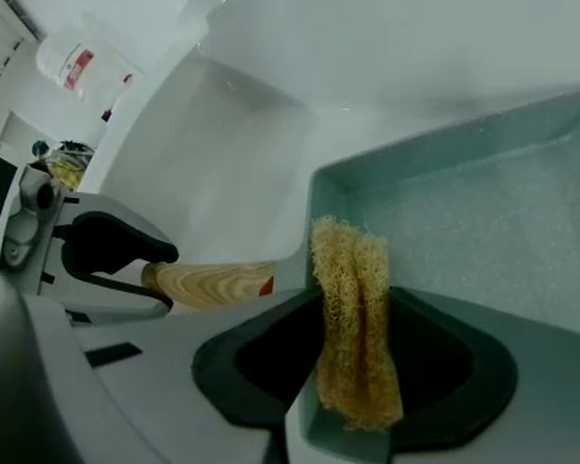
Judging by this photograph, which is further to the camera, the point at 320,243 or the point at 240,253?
the point at 240,253

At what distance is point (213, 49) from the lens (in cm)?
20.3

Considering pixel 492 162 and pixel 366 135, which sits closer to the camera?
pixel 492 162

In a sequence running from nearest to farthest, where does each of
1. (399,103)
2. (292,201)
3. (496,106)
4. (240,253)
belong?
(496,106) < (399,103) < (292,201) < (240,253)

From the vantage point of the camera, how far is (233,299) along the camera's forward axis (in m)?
0.14

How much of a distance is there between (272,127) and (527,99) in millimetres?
243

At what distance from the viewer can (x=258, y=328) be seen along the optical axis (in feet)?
0.25

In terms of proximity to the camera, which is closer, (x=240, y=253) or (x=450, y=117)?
(x=450, y=117)

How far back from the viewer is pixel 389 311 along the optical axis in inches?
3.86

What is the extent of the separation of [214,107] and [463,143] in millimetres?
279

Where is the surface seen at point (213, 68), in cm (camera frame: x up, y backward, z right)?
(19.0, -22.6, -10.7)

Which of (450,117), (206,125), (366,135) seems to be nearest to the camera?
(450,117)

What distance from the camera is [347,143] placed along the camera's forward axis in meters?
0.17

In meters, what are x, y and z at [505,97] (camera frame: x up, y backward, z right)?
(0.077, -0.072, 0.126)

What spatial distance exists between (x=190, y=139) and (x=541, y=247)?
0.34m

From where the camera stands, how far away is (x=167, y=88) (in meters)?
0.23

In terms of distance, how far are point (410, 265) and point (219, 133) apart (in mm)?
265

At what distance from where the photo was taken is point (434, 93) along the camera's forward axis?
0.10 meters

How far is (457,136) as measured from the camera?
8.5cm

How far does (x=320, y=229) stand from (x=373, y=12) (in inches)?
5.34

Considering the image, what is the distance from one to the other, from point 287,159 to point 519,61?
0.677 ft

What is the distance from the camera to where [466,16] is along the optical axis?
0.05m

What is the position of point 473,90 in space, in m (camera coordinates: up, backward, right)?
(0.085, -0.084, 0.110)
